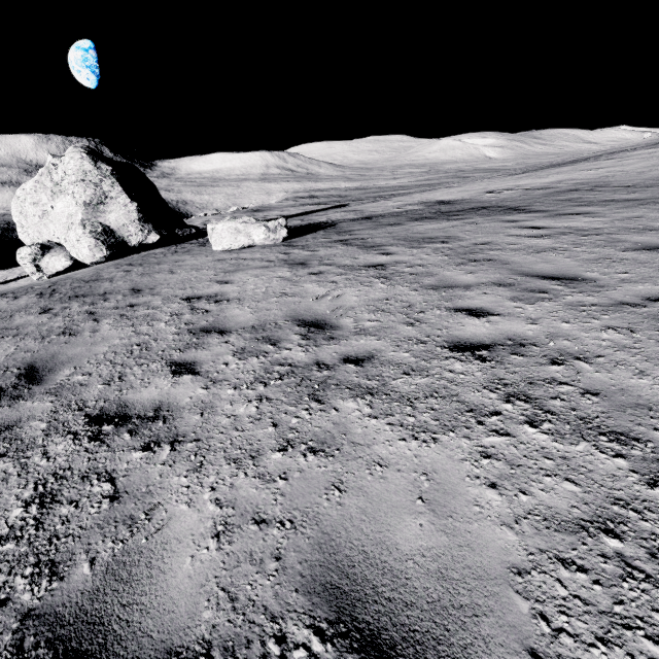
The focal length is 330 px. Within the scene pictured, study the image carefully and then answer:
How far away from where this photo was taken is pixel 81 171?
52.9ft

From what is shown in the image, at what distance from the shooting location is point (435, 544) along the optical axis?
1.98 meters

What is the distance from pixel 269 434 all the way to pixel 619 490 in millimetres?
2579

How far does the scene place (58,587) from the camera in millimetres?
2033

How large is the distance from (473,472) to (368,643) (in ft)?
4.12

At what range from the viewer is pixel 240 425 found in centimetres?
317

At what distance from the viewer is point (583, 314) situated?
425 centimetres

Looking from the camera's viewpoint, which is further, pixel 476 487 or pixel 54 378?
pixel 54 378

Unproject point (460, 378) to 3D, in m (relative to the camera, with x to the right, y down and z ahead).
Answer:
(1.35, 0.50, 3.39)

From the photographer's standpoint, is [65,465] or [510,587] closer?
[510,587]

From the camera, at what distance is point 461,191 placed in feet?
65.1

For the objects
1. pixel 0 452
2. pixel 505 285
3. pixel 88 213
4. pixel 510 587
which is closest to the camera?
pixel 510 587

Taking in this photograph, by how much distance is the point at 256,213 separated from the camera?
142 ft

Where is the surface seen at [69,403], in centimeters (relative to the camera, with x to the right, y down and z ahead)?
(-312, 88, 396)

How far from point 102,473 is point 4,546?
2.24 ft

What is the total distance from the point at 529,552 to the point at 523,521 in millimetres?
186

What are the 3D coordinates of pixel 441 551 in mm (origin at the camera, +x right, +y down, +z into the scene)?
(657, 1304, 1937)

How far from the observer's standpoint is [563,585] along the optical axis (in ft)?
5.62

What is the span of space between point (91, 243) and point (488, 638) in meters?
19.3

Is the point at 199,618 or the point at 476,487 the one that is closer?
the point at 199,618

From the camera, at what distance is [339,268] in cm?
782

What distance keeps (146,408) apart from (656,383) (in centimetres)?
502

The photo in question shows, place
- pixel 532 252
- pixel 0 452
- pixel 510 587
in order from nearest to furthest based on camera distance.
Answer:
pixel 510 587 < pixel 0 452 < pixel 532 252
